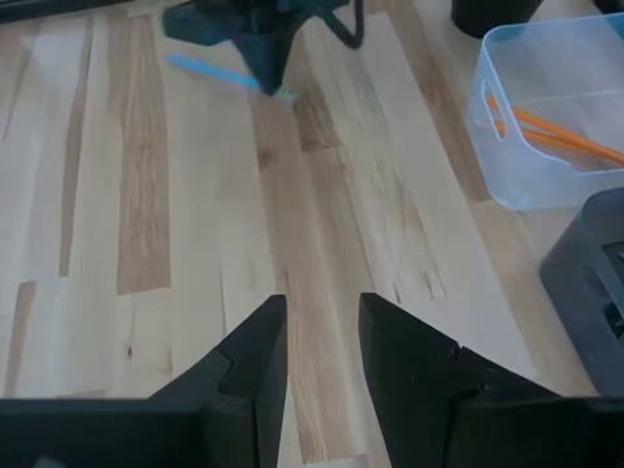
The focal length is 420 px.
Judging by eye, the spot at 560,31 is 18.1 in from the camera.
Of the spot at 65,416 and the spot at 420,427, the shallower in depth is the spot at 65,416.
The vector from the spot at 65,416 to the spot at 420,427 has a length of 2.2 in.
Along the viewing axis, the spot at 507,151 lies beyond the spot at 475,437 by 11.2 in.
